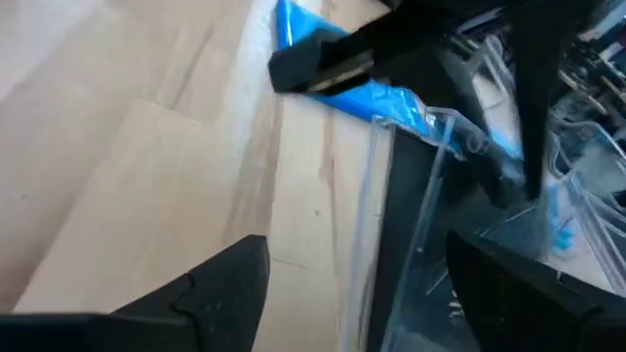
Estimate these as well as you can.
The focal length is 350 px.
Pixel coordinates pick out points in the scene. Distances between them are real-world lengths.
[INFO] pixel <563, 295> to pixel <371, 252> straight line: 18.7 cm
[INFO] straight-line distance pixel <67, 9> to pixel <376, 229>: 25.5 cm
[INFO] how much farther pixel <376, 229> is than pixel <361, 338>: 6.6 cm
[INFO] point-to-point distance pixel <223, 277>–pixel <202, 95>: 20.3 cm
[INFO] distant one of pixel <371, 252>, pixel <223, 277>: pixel <371, 252>
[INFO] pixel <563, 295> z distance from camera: 6.3 cm
